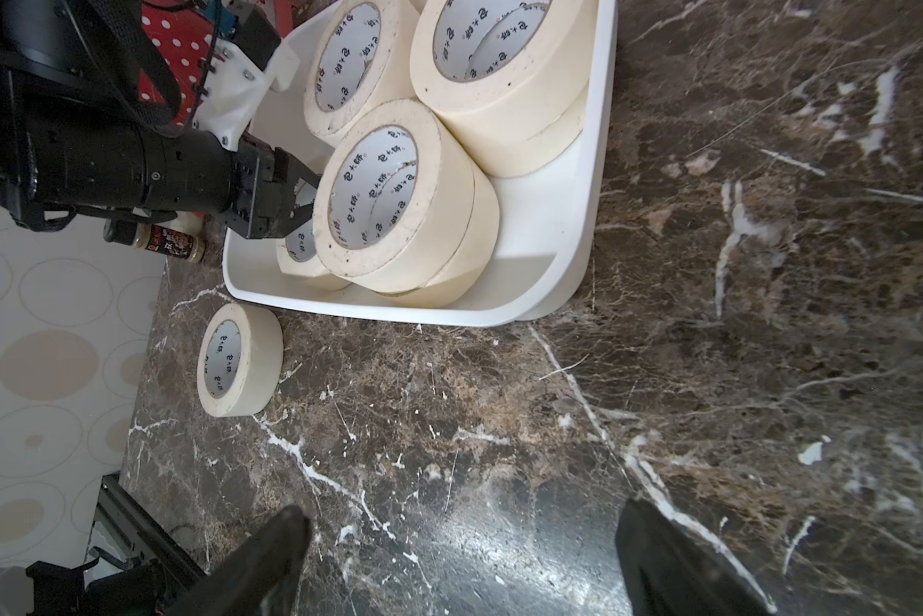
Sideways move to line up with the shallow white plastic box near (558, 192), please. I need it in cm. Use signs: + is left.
-6.2
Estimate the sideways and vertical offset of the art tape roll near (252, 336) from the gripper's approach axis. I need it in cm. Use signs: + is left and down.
(+22.5, +9.5)
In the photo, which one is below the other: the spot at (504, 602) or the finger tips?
the spot at (504, 602)
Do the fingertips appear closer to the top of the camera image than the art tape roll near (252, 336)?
no
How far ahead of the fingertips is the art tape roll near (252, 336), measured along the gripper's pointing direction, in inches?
10.2
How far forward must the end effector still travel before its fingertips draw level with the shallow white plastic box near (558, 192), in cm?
19.5
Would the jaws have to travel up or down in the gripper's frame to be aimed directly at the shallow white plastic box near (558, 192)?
up
